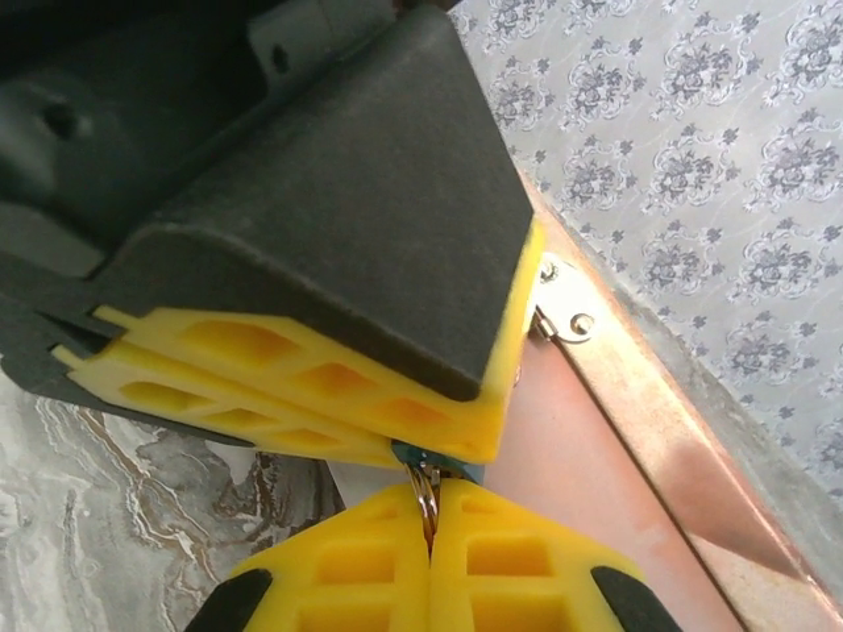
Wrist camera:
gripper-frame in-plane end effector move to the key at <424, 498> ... Left by 0.1cm and up by 1.0cm
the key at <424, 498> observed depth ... 8.3cm
